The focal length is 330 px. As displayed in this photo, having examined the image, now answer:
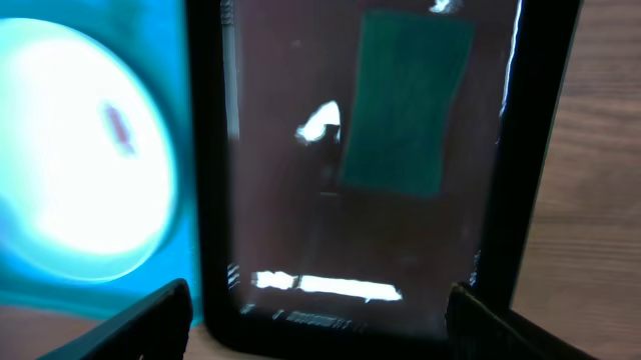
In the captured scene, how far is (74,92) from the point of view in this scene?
0.227 meters

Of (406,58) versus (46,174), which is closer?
(406,58)

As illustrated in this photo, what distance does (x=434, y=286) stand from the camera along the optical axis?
0.224 meters

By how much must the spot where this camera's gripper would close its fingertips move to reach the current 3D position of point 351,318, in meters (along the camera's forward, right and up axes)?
(0.146, 0.025, -0.069)

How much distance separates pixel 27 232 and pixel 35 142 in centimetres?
7.9

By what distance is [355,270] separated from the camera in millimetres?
230

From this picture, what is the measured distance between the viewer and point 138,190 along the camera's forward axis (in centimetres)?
23.9

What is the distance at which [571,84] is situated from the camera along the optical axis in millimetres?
182

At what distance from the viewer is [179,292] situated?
0.088m

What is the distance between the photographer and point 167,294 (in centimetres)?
8.2

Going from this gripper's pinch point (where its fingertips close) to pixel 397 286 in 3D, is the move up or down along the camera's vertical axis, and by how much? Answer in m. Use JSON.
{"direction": "down", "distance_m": 0.041}

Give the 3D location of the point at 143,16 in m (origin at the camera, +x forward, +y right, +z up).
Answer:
(0.210, -0.113, 0.106)

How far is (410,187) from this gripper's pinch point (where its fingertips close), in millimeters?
105

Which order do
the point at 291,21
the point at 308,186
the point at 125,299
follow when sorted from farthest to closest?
1. the point at 125,299
2. the point at 308,186
3. the point at 291,21

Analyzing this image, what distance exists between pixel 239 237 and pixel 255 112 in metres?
0.090

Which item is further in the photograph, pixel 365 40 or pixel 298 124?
pixel 298 124

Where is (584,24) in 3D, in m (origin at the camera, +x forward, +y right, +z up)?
(0.174, 0.144, 0.083)

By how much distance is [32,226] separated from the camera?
26.2 centimetres

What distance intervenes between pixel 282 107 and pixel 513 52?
5.39 inches

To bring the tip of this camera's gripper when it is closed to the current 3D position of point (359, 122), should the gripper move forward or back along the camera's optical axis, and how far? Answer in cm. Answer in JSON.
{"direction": "forward", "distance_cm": 8.2}

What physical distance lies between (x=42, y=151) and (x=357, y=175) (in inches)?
9.42

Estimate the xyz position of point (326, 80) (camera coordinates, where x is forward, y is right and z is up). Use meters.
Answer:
(0.201, 0.005, 0.061)

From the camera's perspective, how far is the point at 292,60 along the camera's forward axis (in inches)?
7.90

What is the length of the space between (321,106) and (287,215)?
7.8 centimetres

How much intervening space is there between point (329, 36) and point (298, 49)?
0.78 inches

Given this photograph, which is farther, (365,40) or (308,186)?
(308,186)

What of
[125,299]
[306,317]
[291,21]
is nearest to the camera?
[291,21]
